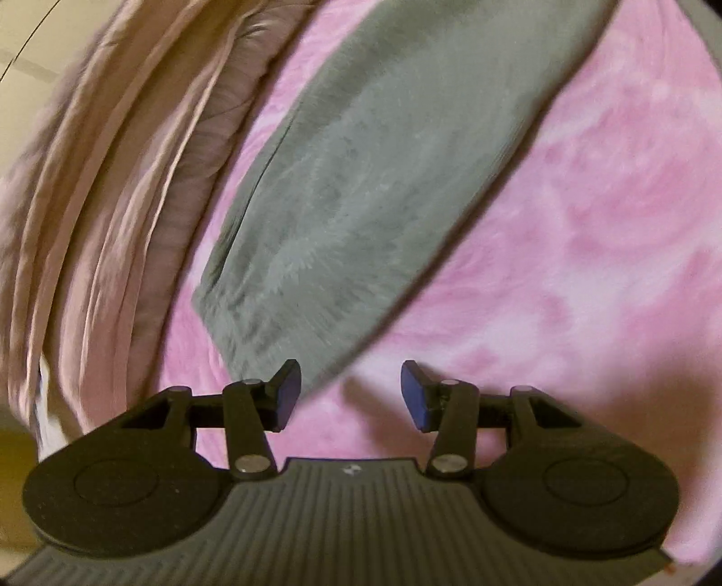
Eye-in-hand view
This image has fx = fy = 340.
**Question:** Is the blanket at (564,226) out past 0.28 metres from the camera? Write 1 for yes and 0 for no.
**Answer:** 0

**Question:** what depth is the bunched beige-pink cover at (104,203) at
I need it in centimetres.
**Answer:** approximately 24.1 centimetres

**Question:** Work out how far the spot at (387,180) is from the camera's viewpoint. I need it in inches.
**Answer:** approximately 7.6 inches

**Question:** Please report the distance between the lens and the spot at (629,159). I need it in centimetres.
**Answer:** approximately 11.6 centimetres

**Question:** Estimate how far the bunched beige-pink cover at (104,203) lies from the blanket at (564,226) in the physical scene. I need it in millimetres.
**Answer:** approximately 354 millimetres

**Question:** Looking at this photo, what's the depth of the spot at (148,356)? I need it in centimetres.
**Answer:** approximately 31.1 centimetres

